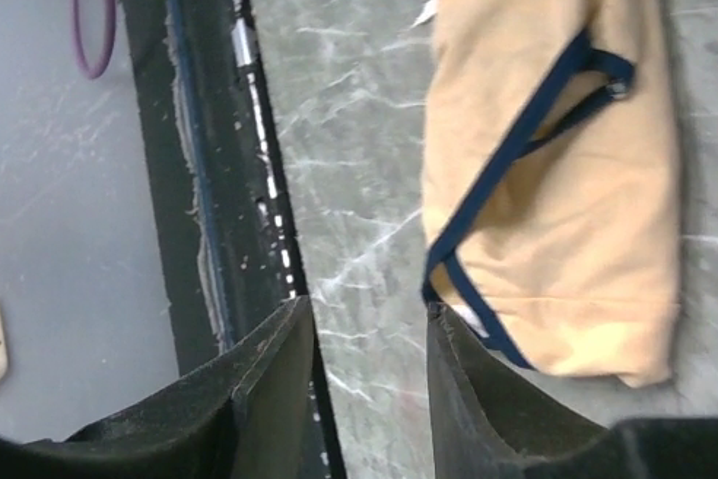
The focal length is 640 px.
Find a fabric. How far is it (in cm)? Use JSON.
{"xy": [552, 138], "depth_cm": 22.1}
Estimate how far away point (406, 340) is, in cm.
28.6
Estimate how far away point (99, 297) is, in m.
0.469
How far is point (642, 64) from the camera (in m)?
0.208
